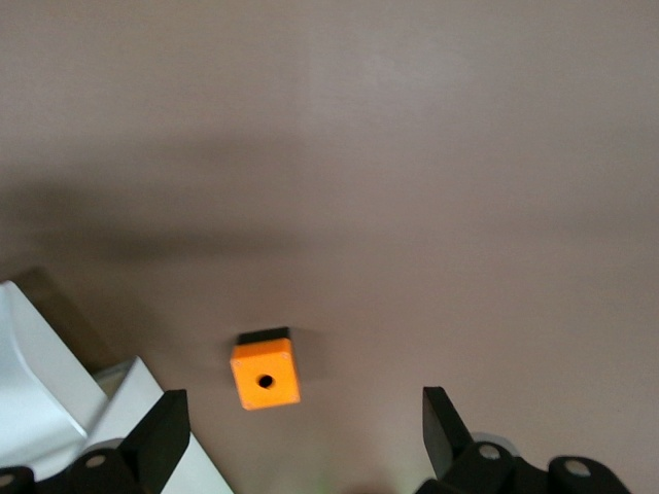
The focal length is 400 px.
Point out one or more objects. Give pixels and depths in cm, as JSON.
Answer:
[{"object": "orange cube", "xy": [266, 375], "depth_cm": 51.0}, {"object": "white cabinet", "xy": [41, 381], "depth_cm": 39.3}]

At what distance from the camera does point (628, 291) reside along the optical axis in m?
0.573

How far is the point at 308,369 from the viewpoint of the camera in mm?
577

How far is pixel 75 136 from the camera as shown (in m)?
0.447

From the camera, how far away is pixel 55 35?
0.412m

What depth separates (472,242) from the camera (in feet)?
1.733

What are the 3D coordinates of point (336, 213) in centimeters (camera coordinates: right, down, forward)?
(0.5, -4.4, 50.1)

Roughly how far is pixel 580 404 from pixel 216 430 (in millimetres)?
579

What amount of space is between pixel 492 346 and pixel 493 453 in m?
0.532

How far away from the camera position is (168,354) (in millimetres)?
549

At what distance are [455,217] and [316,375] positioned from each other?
11.68 inches

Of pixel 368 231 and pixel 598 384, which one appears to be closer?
pixel 368 231

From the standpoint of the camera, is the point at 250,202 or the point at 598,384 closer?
the point at 250,202

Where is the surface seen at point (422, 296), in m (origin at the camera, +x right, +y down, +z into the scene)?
(0.125, 0.067, 0.551)

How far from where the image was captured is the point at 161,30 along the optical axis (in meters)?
0.418

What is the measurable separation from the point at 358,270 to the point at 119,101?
0.344 m

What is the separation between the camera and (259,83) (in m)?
0.443

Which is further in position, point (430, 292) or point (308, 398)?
point (308, 398)
